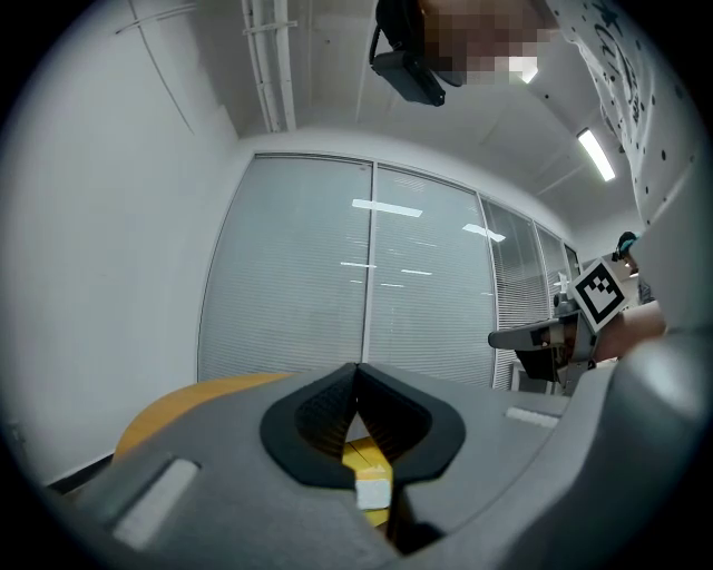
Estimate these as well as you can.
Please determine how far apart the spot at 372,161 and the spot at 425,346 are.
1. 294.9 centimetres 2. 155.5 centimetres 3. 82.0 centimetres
2. 155.5 centimetres
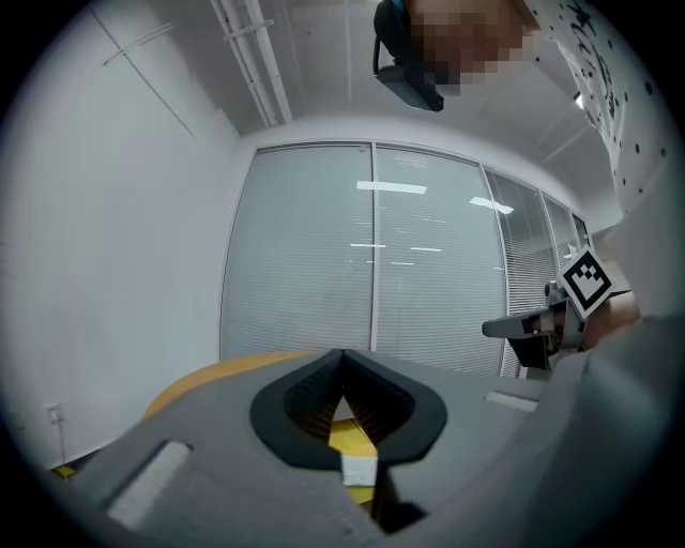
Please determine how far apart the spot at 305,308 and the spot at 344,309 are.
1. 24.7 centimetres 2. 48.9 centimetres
1. 24.7 centimetres
